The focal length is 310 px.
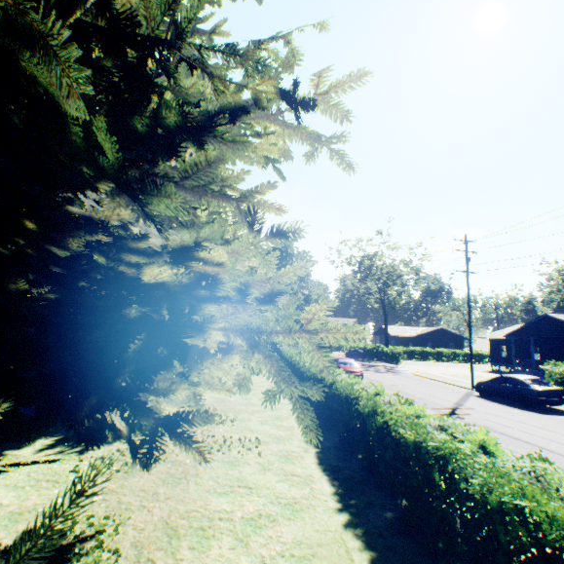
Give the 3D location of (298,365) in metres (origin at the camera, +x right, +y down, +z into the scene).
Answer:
(1.07, 5.56, 20.65)

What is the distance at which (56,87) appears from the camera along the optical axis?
1.42 m

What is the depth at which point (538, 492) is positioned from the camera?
3188 millimetres

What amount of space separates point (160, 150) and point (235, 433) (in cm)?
952

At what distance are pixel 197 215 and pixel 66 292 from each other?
6.18 feet

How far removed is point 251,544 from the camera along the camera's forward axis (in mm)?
4881

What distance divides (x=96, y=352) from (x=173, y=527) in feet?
12.3

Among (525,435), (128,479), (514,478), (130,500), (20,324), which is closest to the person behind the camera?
(20,324)

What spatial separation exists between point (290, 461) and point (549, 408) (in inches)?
672

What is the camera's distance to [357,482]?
722 cm

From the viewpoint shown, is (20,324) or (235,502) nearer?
(20,324)

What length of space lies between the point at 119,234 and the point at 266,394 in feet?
7.00

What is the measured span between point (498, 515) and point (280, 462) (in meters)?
5.60

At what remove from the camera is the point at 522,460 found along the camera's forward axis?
14.3 feet

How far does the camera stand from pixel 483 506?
3957mm

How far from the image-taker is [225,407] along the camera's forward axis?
44.6ft

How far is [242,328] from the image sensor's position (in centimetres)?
354

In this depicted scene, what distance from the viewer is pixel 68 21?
5.66 ft

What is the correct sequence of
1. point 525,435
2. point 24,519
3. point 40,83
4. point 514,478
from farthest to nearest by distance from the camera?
point 525,435
point 24,519
point 514,478
point 40,83

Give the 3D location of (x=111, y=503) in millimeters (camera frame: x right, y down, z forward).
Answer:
(-3197, 4140, 5752)

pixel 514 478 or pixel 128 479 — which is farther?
pixel 128 479

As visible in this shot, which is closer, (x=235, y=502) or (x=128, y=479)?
(x=235, y=502)

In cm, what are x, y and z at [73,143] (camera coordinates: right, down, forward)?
(-117, -77, 173)
